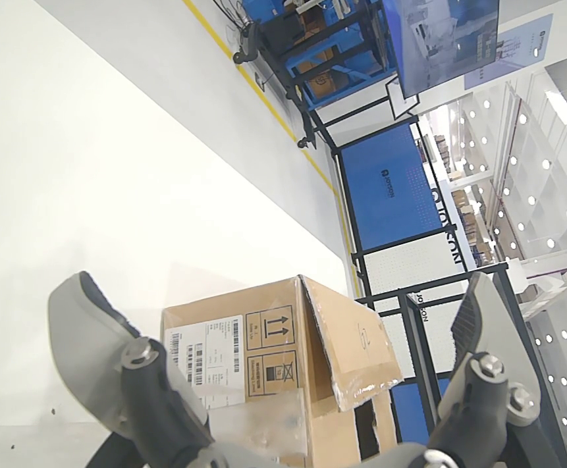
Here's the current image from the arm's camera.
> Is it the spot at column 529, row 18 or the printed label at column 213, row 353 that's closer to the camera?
That's the printed label at column 213, row 353.
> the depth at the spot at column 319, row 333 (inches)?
Its depth is about 10.6 in.
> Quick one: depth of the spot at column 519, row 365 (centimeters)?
Roughly 8.0 cm from the viewpoint.
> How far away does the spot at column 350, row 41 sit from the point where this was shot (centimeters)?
Somewhere near 284.9 cm.
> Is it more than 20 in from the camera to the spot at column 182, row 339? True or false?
False
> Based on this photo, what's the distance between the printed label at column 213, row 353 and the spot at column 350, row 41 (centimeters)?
I get 321.1 cm.
